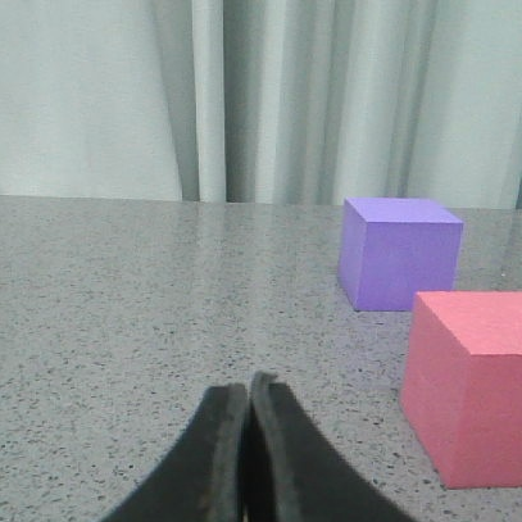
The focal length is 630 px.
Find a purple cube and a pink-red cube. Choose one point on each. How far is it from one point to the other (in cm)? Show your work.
Purple cube: at (400, 243), depth ≈ 38.6 cm
Pink-red cube: at (511, 387), depth ≈ 23.2 cm
Gap in the image plane ≈ 6.2 cm
Depth gap = 38.6 - 23.2 = 15.4 cm
Distance = √(gap in the image plane² + depth gap²) = √(6.2² + 15.4²) = 16.6 cm
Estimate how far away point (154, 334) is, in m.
0.361
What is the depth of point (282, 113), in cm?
63.7
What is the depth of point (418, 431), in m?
0.275
